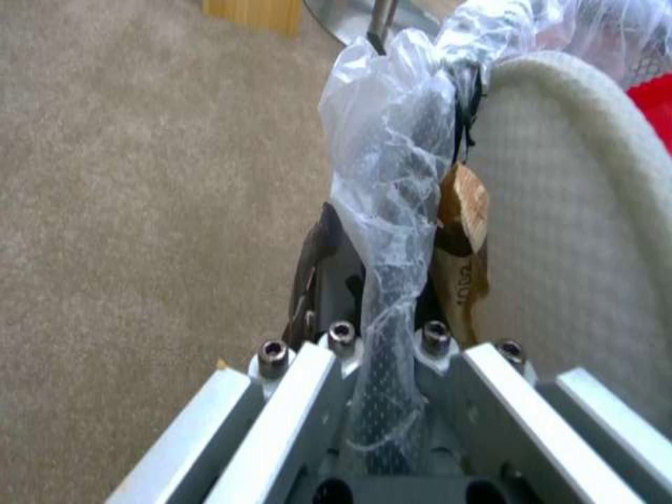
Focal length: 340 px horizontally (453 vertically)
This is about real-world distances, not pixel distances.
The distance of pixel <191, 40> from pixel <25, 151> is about 39.3cm.
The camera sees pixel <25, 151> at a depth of 48.3cm.
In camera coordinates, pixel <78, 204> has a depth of 46.6cm.
